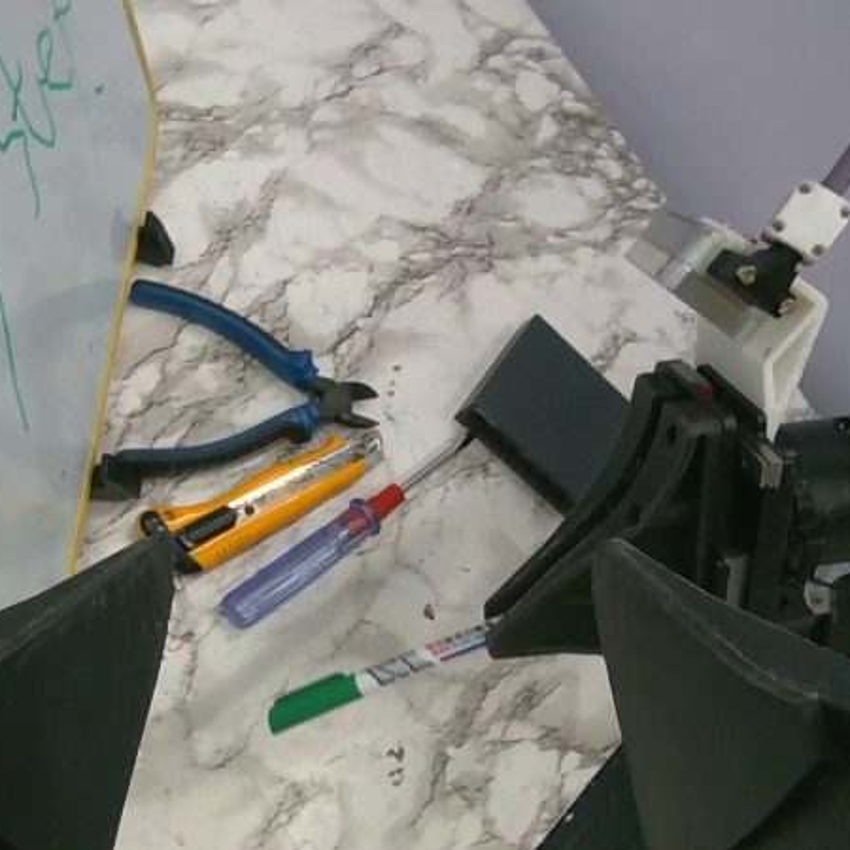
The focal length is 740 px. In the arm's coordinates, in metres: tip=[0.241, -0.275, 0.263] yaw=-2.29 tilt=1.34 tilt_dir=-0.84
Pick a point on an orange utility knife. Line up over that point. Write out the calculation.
Orange utility knife: pixel (223, 527)
Going straight down, the gripper lands at: (165, 699)
Offset right in the picture ≈ 0.014 m
Offset up in the picture ≈ 0.081 m
Picture right, in the arm's axes = (cos(yaw), sin(yaw)) = (cos(-2.29), sin(-2.29)) = (-0.659, -0.752)
Picture up, in the arm's axes = (-sin(yaw), cos(yaw)) = (0.752, -0.659)
Move = offset right × picture right + offset up × picture up = 0.014 × (-0.659, -0.752) + 0.081 × (0.752, -0.659) = (0.052, -0.064) m
Target = tip + move = (0.241, -0.275) + (0.052, -0.064) = (0.293, -0.339) m
Distance to move = √(0.052² + (-0.064)²) = 0.082 m
Lined up to begin with (within 0.02 m)? 0.082 ≥ 0.02, so no
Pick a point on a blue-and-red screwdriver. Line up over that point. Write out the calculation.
Blue-and-red screwdriver: pixel (252, 599)
Going straight down, the gripper lands at: (165, 699)
Offset right in the picture ≈ 0.031 m
Offset up in the picture ≈ 0.048 m
Picture right, in the arm's axes = (cos(yaw), sin(yaw)) = (cos(-2.29), sin(-2.29)) = (-0.659, -0.752)
Picture up, in the arm's axes = (-sin(yaw), cos(yaw)) = (0.752, -0.659)
Move = offset right × picture right + offset up × picture up = 0.031 × (-0.659, -0.752) + 0.048 × (0.752, -0.659) = (0.016, -0.055) m
Target = tip + move = (0.241, -0.275) + (0.016, -0.055) = (0.257, -0.330) m
Distance to move = √(0.016² + (-0.055)²) = 0.057 m
Lined up to begin with (within 0.02 m)? 0.057 ≥ 0.02, so no
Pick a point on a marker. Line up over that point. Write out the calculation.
Marker: pixel (337, 690)
Going straight down, the gripper lands at: (165, 699)
Offset right in the picture ≈ 0.054 m
Offset up in the picture ≈ -0.002 m
Picture right, in the arm's axes = (cos(yaw), sin(yaw)) = (cos(-2.29), sin(-2.29)) = (-0.659, -0.752)
Picture up, in the arm's axes = (-sin(yaw), cos(yaw)) = (0.752, -0.659)
Move = offset right × picture right + offset up × picture up = 0.054 × (-0.659, -0.752) + (-0.002) × (0.752, -0.659) = (-0.037, -0.039) m
Target = tip + move = (0.241, -0.275) + (-0.037, -0.039) = (0.204, -0.314) m
Distance to move = √((-0.037)² + (-0.039)²) = 0.054 m
Lined up to begin with (within 0.02 m)? 0.054 ≥ 0.02, so no
